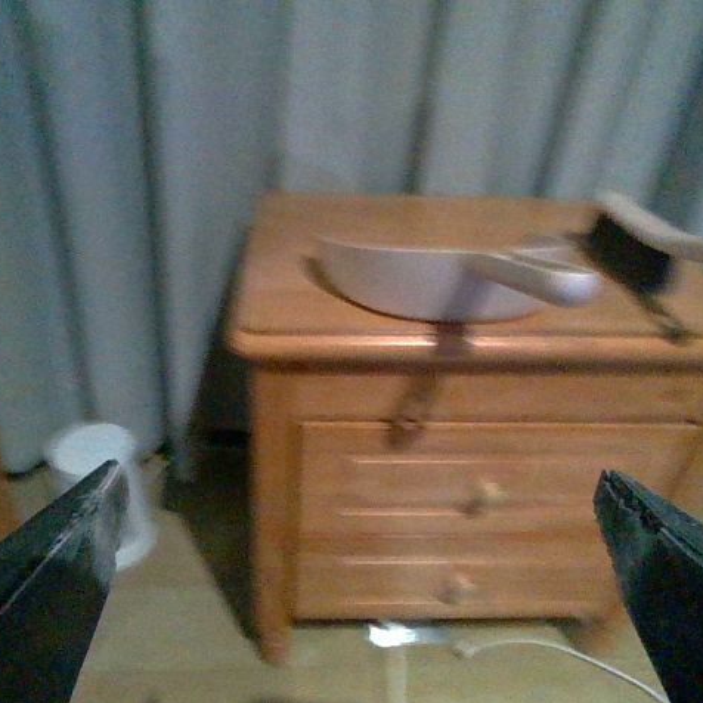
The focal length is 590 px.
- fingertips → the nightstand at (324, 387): 392 millimeters
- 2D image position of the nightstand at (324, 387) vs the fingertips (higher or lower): higher
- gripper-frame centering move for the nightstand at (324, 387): 5 millimeters right, then 196 millimeters down
